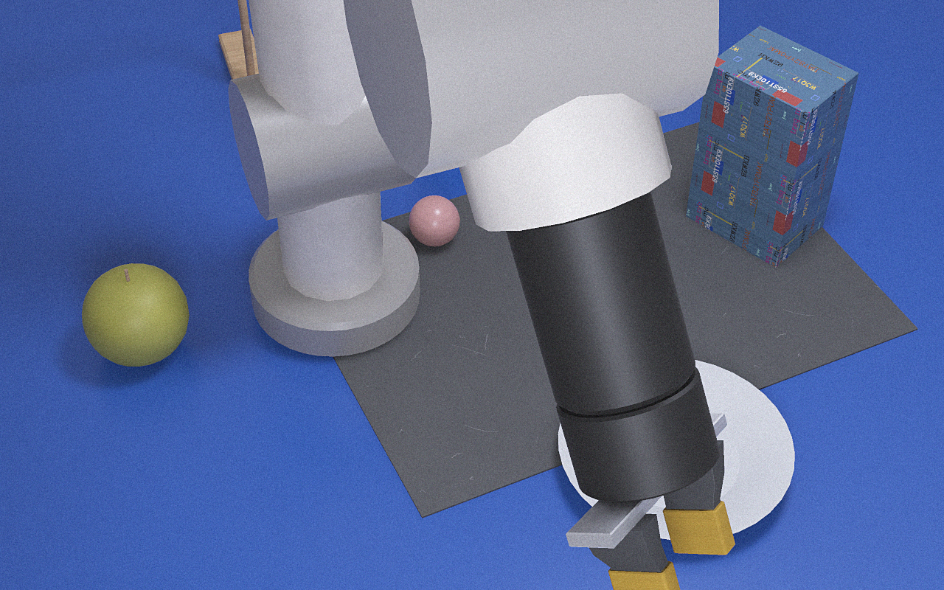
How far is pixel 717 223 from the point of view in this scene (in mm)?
1180

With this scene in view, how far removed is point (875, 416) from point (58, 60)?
78.0cm

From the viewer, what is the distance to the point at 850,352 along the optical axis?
1.10m

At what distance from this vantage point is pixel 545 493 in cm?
100.9

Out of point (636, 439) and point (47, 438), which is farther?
point (47, 438)

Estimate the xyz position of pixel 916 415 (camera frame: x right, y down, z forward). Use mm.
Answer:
(315, 86, 1058)

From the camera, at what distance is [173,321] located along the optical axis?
41.57 inches

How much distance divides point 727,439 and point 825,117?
24.7 centimetres

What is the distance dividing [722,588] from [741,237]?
12.61 inches

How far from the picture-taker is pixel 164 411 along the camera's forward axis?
41.63 inches

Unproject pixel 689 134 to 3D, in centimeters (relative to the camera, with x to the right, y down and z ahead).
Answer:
(18.6, -13.7, 127.7)

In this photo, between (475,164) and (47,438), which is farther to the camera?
(47,438)

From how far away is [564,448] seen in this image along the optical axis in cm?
101.2

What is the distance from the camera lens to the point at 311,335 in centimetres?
107.5

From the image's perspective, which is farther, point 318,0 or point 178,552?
point 178,552

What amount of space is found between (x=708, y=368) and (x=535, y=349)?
0.419ft

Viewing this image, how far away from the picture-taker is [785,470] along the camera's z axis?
1.00 m
